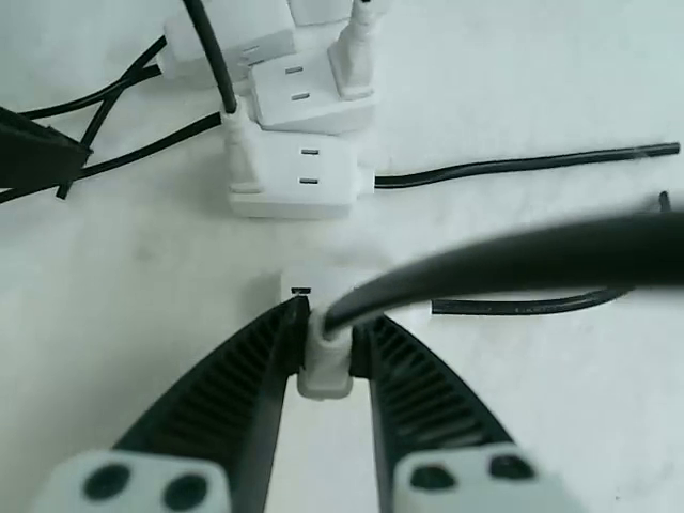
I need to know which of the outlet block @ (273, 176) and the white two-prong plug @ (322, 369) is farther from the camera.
The outlet block

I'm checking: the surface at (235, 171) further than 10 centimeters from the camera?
Yes

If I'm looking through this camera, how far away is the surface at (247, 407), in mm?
93 millimeters

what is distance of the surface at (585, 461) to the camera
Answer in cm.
17.6 centimeters

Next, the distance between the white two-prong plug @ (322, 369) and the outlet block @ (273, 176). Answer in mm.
93 millimeters

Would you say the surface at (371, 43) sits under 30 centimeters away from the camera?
Yes

